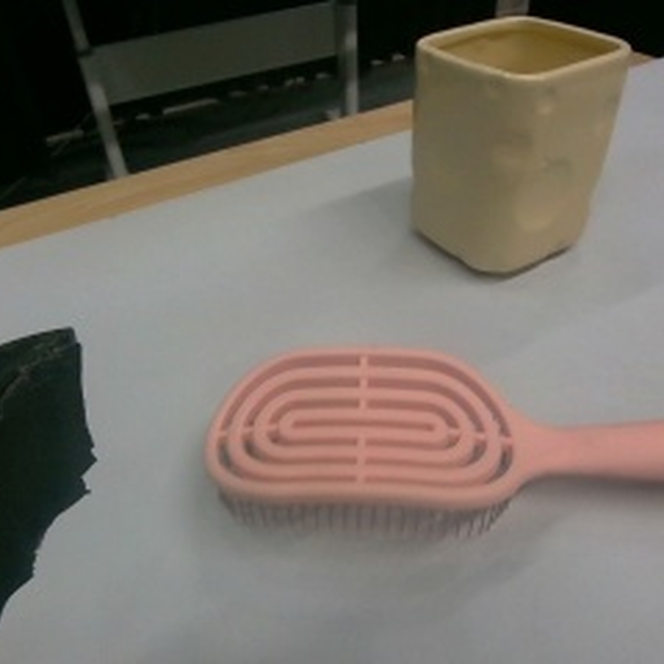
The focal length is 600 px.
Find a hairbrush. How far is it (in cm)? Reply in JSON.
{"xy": [366, 438], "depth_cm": 21.6}
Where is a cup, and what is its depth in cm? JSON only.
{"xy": [477, 125], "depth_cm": 28.4}
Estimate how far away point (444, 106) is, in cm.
29.6
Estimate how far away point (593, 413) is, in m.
0.261
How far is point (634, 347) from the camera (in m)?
0.290
